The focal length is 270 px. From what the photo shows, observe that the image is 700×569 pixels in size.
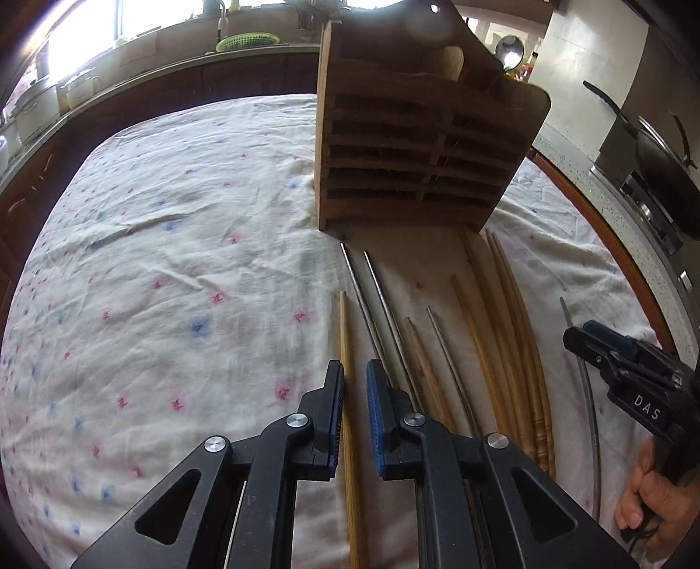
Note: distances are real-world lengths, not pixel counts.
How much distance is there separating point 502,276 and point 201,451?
226mm

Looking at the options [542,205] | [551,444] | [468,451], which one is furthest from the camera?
[542,205]

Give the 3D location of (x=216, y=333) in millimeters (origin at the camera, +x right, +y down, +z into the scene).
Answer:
(-79, 20, 141)

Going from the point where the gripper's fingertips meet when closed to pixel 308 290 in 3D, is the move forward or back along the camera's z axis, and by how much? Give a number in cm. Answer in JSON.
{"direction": "forward", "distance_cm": 3.5}

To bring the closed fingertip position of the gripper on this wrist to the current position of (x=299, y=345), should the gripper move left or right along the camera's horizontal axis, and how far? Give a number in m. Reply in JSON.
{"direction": "left", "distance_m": 0.030}

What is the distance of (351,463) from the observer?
11.4 cm

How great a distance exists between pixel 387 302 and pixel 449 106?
13.0 cm

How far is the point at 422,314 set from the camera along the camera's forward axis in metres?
0.168

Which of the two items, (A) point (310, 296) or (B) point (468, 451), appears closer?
(B) point (468, 451)

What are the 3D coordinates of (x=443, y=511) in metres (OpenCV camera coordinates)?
(0.019, 0.045, 0.042)

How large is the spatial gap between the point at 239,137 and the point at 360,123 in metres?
0.226

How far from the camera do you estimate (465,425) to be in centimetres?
13.2

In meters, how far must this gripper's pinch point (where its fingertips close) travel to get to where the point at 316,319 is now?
0.040

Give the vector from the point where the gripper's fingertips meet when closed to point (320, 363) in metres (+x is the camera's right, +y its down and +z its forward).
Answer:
(-0.018, 0.000, 0.012)

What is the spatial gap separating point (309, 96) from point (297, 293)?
41.5 cm

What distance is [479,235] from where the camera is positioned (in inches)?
8.79

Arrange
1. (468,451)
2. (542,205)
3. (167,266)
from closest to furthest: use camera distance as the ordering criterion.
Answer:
(468,451)
(167,266)
(542,205)

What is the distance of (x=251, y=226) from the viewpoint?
7.48 inches

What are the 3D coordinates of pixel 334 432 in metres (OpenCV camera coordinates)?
(-0.006, 0.040, 0.074)

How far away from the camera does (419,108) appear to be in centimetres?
12.5

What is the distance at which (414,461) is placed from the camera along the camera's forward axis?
65mm

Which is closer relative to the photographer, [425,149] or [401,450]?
[401,450]

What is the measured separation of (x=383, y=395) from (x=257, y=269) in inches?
4.74

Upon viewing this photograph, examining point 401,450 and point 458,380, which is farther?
point 458,380

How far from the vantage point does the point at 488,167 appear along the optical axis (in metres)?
0.168

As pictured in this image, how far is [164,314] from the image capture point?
14.1cm

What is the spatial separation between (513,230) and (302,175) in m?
0.220
